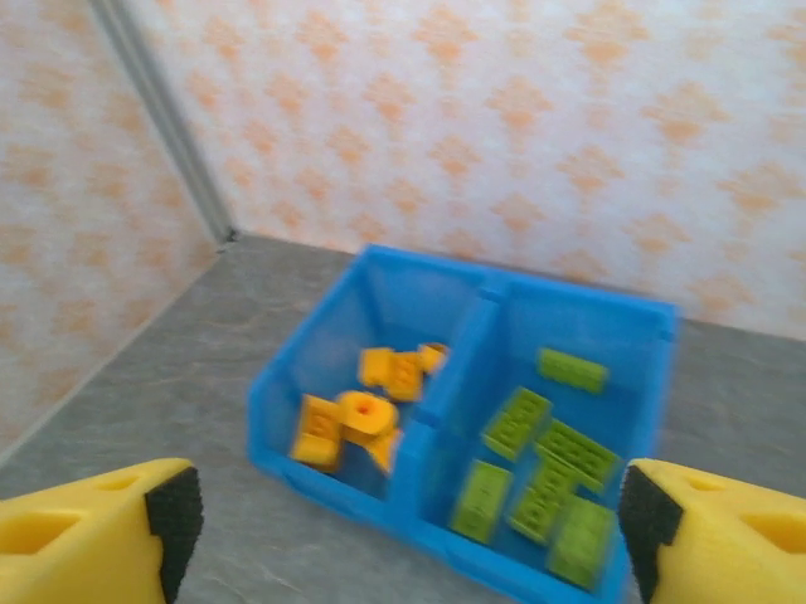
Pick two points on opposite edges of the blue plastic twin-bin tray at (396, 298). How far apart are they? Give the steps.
Real span ≈ 24.7 cm
Edge pixels: (424, 548), (485, 267)
Span in the image = √((485 - 424)² + (548 - 267)²) = 288 px
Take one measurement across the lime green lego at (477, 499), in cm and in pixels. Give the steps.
Real span ≈ 3.2 cm
Edge pixels: (462, 494), (499, 508)
Span in the image = √((499 - 462)² + (508 - 494)²) = 40 px
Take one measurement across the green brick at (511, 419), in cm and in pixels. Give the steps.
Real span ≈ 3.3 cm
Edge pixels: (500, 411), (531, 433)
Span in the image = √((531 - 500)² + (433 - 411)²) = 38 px
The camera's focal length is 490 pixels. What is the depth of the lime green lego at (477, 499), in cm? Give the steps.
Depth = focal length · real span / span in the image = 490 · 3.2 / 40 = 39.2 cm
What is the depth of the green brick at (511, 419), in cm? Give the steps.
Depth = focal length · real span / span in the image = 490 · 3.3 / 38 = 42.6 cm
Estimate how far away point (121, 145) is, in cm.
66.4
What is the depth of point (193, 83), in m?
0.653
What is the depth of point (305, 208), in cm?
71.4
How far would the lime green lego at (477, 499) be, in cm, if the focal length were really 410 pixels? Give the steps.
Depth = focal length · real span / span in the image = 410 · 3.2 / 40 = 32.8 cm
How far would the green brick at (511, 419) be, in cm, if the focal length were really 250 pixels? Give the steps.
Depth = focal length · real span / span in the image = 250 · 3.3 / 38 = 21.7 cm
